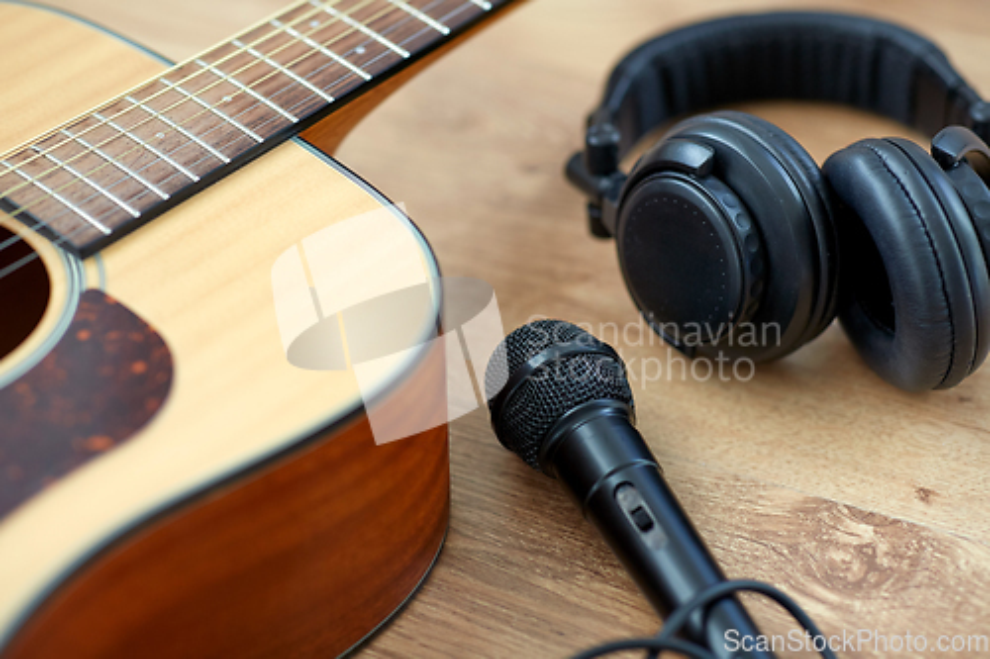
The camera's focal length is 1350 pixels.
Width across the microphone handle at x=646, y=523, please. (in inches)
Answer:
1.1 inches
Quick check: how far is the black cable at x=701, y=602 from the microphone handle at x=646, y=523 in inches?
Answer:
1.6 inches
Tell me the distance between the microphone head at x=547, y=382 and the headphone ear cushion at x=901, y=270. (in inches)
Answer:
5.3 inches
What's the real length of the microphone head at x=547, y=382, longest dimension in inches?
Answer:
2.0 inches
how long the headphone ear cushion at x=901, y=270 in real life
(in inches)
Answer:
3.7 inches
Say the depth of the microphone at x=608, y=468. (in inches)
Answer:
19.2 inches
